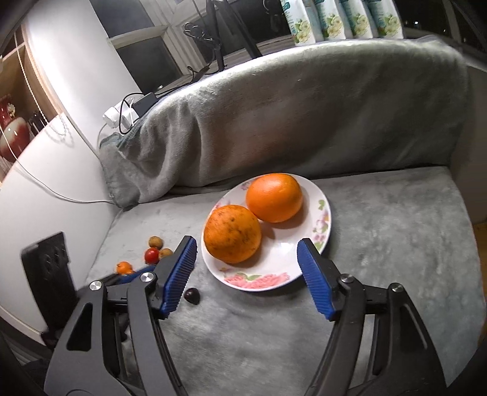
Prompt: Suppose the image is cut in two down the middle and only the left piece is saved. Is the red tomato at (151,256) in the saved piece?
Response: yes

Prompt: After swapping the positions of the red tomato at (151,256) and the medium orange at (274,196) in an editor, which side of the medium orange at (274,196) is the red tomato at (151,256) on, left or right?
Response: right

